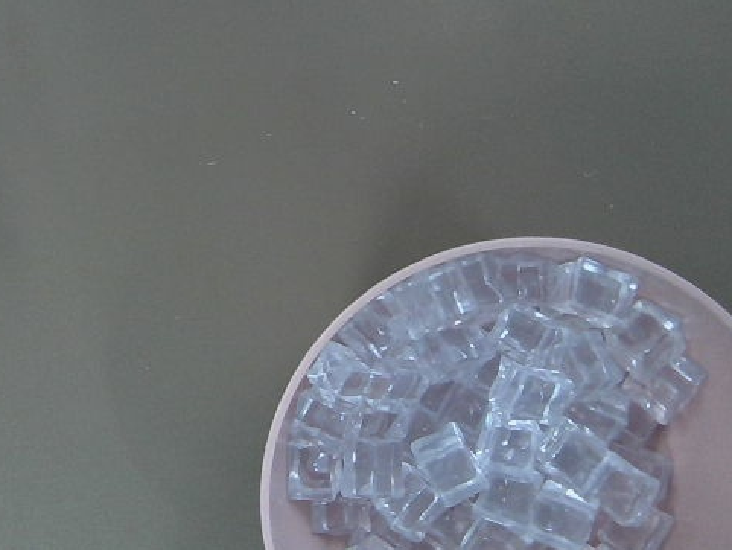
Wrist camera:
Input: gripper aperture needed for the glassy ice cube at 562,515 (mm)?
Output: That'd be about 26 mm.
